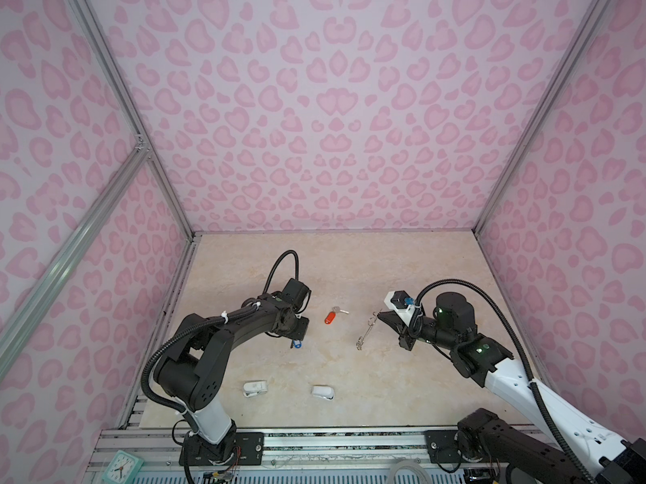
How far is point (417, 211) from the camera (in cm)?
119.4
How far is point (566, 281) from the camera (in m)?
0.851
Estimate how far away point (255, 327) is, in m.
0.596
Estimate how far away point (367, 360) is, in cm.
89.5
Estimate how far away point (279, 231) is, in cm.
124.9
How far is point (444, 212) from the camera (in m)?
1.204
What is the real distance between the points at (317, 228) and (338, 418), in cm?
71.4
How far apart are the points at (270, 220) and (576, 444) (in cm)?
105.4
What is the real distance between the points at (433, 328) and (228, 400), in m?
0.579
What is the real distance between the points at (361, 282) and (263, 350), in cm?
40.7
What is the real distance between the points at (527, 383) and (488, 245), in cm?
81.8
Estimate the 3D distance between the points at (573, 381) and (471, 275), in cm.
40.8
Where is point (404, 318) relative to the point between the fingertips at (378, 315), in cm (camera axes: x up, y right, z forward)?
1.3, 3.8, -10.0
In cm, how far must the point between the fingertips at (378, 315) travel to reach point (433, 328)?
15.0
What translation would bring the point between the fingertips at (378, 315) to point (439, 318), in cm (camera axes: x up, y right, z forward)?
2.1, 9.8, -14.6
